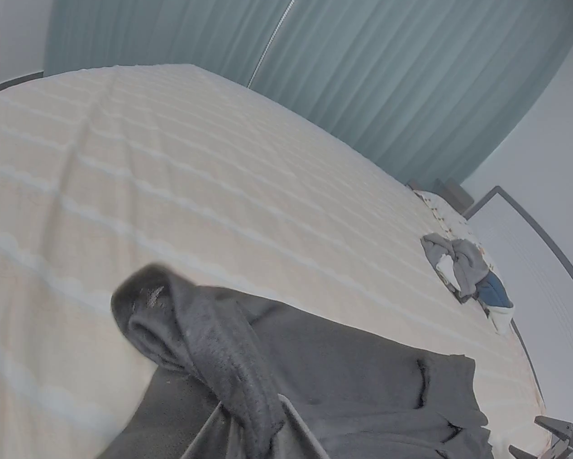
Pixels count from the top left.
Prompt: Can you measure point (x=402, y=387) to point (x=376, y=330), in cm? A rough figure will do. Answer in a sentence.
Response: The segment joining point (x=402, y=387) and point (x=376, y=330) has a length of 8 cm.

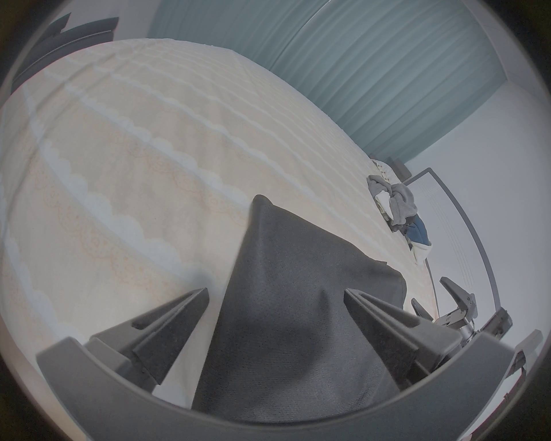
Prompt: Can you measure point (x=239, y=303) to point (x=347, y=114), in cm? A rough figure will do. Answer in a sentence.
Response: The segment joining point (x=239, y=303) and point (x=347, y=114) has a length of 165 cm.

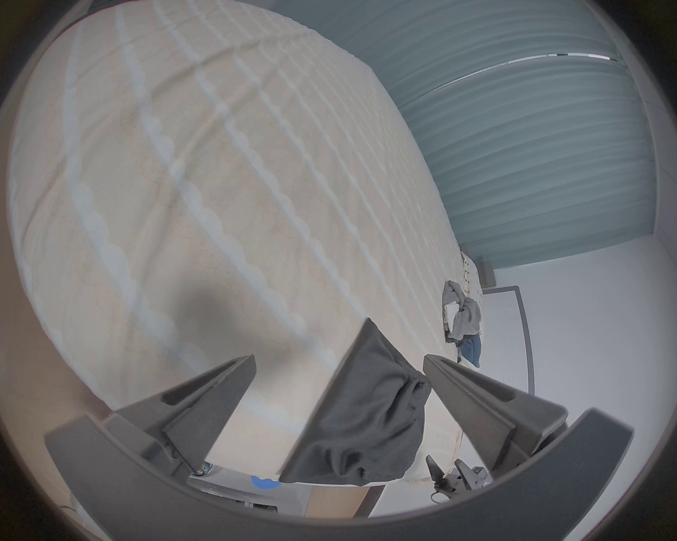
Prompt: Can you measure point (x=325, y=124) to point (x=348, y=169), in cm? A rough figure will do. Answer in a sentence.
Response: The segment joining point (x=325, y=124) and point (x=348, y=169) has a length of 9 cm.

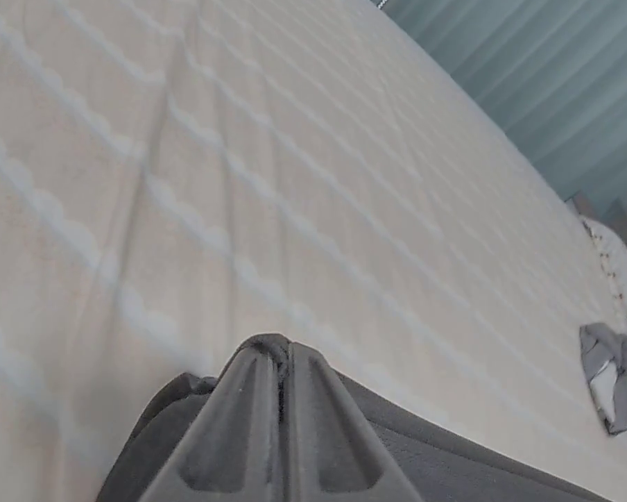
Prompt: Can you measure point (x=471, y=203) to point (x=415, y=48), in cm? A rough figure will do. Answer in a sentence.
Response: The segment joining point (x=471, y=203) and point (x=415, y=48) has a length of 68 cm.

